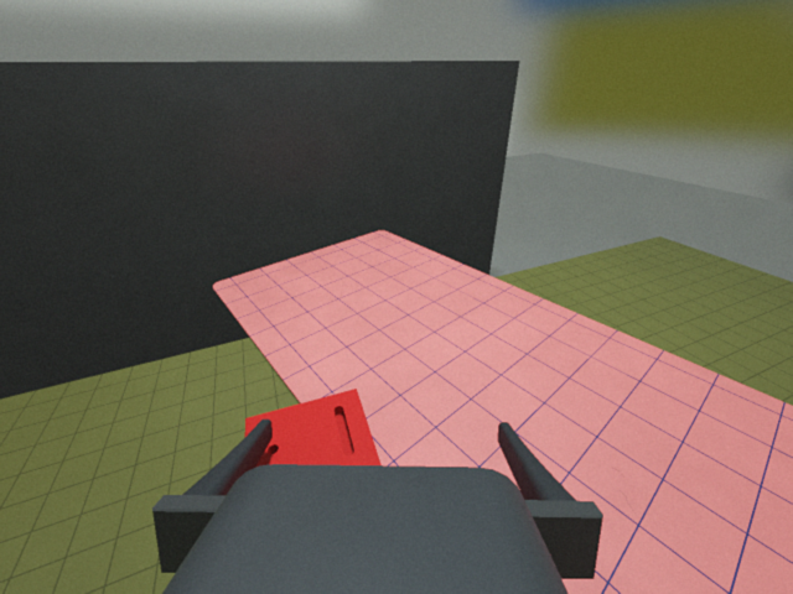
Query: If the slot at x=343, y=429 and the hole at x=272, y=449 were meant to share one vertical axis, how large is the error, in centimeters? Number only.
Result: 3.4
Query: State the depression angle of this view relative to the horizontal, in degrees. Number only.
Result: 32
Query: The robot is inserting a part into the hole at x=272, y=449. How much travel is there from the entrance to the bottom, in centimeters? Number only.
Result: 0.6
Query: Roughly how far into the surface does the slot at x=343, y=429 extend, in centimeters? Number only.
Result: 0.6
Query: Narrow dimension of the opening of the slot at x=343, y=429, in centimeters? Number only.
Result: 0.5
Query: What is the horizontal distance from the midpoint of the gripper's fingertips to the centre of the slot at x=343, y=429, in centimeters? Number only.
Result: 2.4
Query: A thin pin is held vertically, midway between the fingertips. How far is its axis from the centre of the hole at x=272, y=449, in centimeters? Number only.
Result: 5.4
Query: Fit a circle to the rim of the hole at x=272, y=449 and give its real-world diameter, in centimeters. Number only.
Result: 0.5
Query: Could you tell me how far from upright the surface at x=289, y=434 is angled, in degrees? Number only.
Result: 90
